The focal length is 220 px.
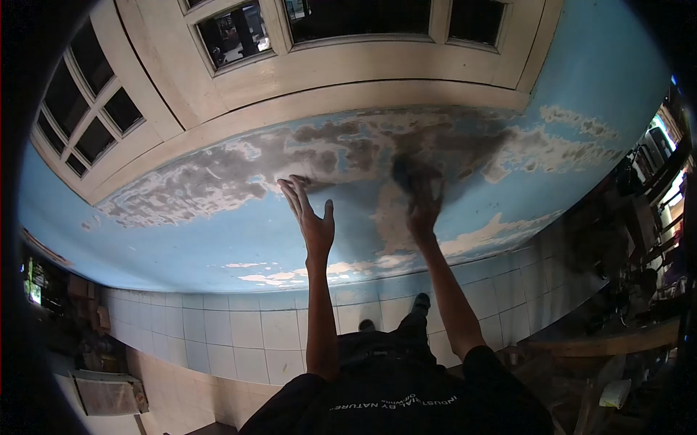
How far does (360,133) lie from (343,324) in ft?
4.55

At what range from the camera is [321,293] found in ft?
1.39

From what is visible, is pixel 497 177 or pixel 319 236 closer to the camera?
pixel 319 236

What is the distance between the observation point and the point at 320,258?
42.7 centimetres

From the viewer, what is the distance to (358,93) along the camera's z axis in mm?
274

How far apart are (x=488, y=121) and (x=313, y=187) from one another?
0.39 meters

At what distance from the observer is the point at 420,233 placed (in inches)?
19.39

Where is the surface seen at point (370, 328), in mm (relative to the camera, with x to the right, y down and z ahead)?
(63, 709, 1375)

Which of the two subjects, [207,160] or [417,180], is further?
[417,180]

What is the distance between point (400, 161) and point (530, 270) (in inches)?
71.03

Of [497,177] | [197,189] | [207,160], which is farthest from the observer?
[497,177]

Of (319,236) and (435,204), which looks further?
(435,204)

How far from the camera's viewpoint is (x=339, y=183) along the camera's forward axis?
47.2 centimetres

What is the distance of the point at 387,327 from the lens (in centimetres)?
143.7

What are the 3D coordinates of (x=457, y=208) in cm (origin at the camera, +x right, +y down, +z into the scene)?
(30.9, -4.5, 66.7)

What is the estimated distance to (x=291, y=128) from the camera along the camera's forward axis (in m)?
0.31

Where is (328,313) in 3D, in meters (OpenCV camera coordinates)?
(-0.064, 0.185, 0.422)

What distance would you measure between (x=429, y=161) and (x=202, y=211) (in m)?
0.57

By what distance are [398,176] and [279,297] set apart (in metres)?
1.48

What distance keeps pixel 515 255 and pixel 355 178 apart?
1.80 m

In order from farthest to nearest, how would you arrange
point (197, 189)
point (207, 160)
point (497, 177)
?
point (497, 177) → point (197, 189) → point (207, 160)

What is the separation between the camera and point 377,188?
509mm

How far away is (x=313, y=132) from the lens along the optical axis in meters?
0.33
